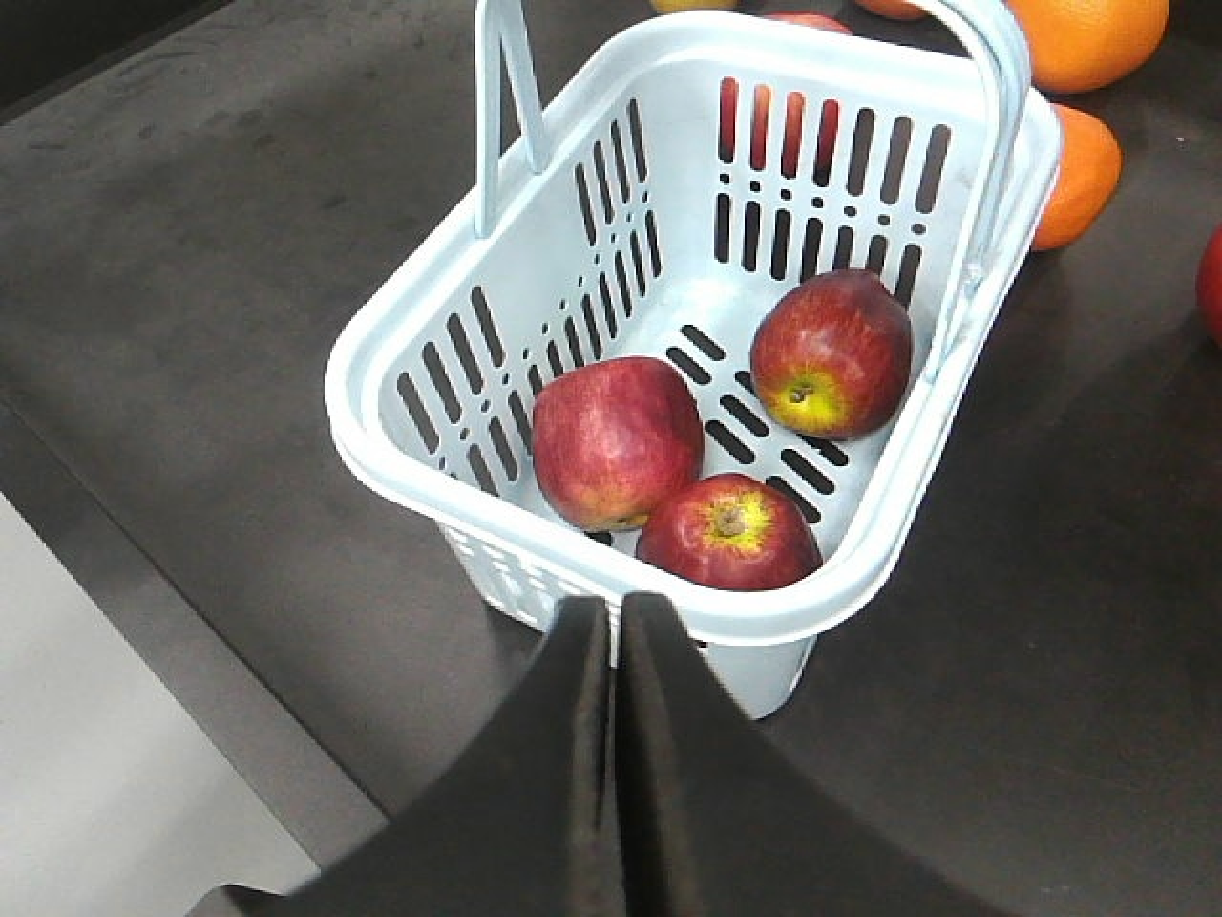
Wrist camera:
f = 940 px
In normalised coordinates running from -1 at the right edge to +1 at the left edge, is the red apple's horizontal coordinate positive or negative?
Answer: Negative
Which side of the red apple, right or left from the camera's view, can a gripper come in from sideways with no risk of bumping the red fruit @ (617, 440)?
Answer: Right
